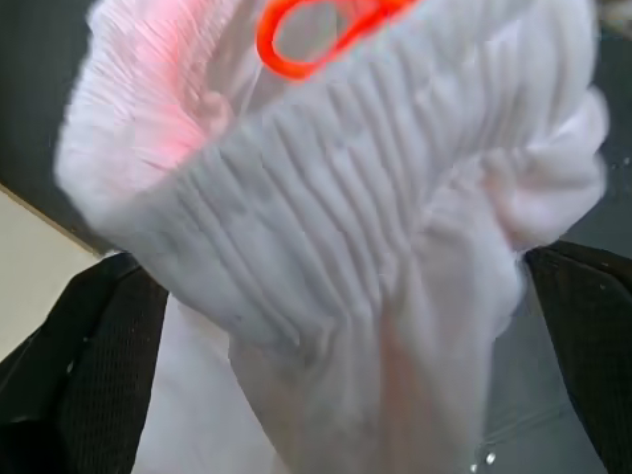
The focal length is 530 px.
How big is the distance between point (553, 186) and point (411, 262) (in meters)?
0.03

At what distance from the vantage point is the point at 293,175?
0.06 metres

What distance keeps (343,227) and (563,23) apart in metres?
0.04

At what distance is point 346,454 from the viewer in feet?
0.26

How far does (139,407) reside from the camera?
8.1cm

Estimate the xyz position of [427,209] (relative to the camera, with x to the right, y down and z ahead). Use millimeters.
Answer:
(15, -4, 71)

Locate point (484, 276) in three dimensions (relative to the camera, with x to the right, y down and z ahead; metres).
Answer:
(0.023, 0.005, 0.073)

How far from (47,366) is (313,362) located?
0.112 ft

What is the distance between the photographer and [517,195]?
0.249 feet

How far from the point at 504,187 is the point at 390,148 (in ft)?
0.07

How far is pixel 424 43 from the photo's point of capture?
5.9 centimetres

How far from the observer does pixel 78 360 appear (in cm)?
6.5

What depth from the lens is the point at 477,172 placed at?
0.07 metres

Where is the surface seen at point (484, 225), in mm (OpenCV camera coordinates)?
(23, -2, 73)

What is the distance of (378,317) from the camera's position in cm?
7.3

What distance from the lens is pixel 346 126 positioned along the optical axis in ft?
0.20

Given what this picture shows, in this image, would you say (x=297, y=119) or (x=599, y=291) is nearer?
(x=297, y=119)

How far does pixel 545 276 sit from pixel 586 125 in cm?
3.0

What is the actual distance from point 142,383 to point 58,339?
1.9 centimetres
